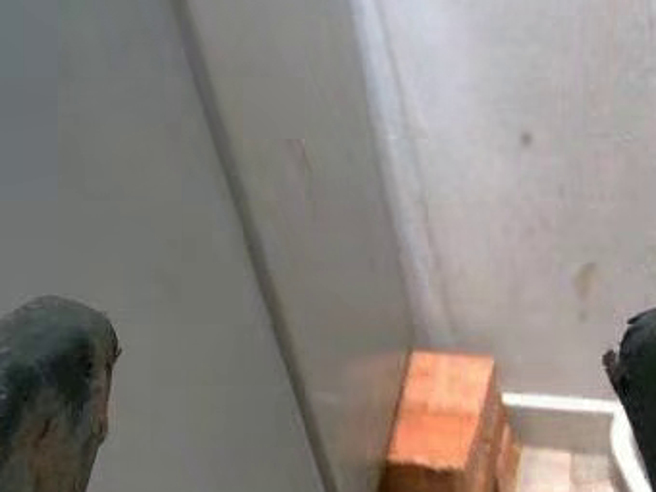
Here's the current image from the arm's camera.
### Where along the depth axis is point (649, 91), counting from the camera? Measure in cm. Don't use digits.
seventy-nine centimetres

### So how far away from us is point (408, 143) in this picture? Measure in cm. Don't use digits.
ninety-three centimetres

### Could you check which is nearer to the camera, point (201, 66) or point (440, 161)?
point (201, 66)

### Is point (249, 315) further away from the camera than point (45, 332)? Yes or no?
yes

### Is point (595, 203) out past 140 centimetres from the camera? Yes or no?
no

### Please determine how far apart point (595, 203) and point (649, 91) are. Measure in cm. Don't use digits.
fourteen centimetres

